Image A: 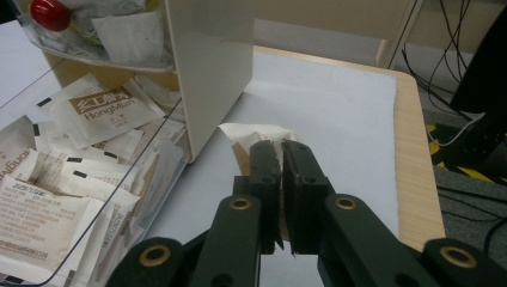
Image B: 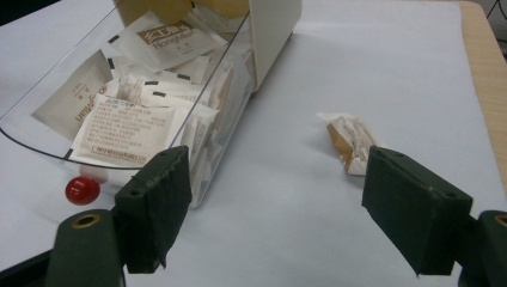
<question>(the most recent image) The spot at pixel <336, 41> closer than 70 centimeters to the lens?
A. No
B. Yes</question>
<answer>B</answer>
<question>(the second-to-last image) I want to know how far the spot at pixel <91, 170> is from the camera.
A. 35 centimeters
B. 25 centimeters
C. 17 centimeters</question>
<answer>C</answer>
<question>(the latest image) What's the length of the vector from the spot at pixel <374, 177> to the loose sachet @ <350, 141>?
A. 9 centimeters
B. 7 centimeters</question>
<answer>A</answer>
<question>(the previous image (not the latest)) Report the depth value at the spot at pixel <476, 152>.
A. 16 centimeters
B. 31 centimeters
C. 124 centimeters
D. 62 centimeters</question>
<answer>C</answer>
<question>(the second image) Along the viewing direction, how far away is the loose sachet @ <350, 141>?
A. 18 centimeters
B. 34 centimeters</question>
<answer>A</answer>
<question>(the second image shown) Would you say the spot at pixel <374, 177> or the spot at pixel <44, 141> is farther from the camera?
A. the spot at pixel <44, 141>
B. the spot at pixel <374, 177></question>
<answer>A</answer>
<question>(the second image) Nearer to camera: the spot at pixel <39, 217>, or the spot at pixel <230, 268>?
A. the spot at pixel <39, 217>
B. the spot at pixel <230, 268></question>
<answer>B</answer>
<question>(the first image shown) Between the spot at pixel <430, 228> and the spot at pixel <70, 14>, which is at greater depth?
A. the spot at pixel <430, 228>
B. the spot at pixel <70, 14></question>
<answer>A</answer>
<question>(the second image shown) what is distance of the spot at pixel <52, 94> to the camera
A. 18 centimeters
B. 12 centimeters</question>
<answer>A</answer>
